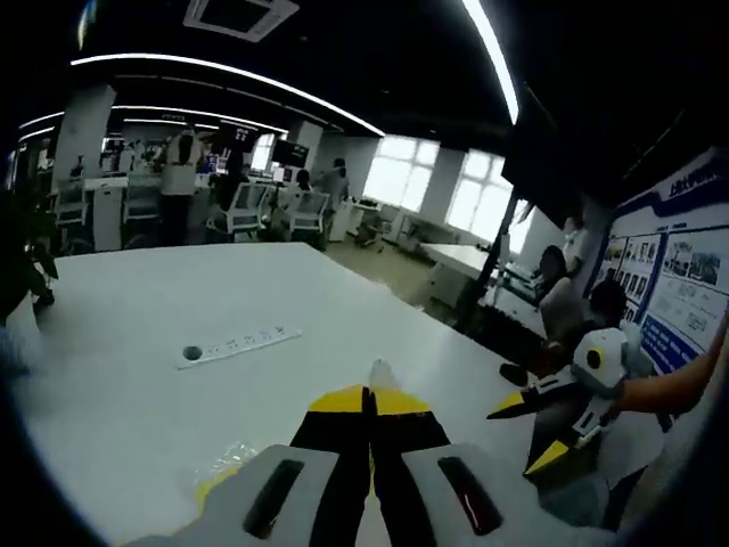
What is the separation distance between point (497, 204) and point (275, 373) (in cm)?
495.0

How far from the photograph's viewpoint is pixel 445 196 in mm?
4780

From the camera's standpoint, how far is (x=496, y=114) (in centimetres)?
285.6

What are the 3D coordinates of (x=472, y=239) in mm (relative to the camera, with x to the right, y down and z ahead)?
(2083, -692, 4514)

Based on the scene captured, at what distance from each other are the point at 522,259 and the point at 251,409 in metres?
4.720

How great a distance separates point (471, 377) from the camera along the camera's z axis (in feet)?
1.768

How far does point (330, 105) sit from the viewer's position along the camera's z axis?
384.1cm

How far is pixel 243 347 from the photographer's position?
1.413 ft

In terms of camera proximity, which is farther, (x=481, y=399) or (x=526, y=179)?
(x=526, y=179)

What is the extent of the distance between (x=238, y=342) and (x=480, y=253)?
3.312 m

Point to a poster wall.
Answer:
(684, 285)

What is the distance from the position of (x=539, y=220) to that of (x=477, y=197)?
136.7 centimetres

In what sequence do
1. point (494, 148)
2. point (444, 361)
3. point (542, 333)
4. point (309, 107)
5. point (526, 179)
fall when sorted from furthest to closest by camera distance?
point (309, 107)
point (494, 148)
point (542, 333)
point (526, 179)
point (444, 361)

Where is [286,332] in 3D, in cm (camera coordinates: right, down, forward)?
(-19.1, 13.5, 52.8)

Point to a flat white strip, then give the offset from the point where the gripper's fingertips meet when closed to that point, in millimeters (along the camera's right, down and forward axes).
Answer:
(239, 345), offset (-262, 97, 306)

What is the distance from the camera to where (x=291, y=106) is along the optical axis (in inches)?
179.65

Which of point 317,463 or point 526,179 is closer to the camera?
point 317,463

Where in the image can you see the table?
[171,399]

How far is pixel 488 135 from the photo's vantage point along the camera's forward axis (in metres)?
3.583

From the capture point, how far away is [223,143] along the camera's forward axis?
240.5cm
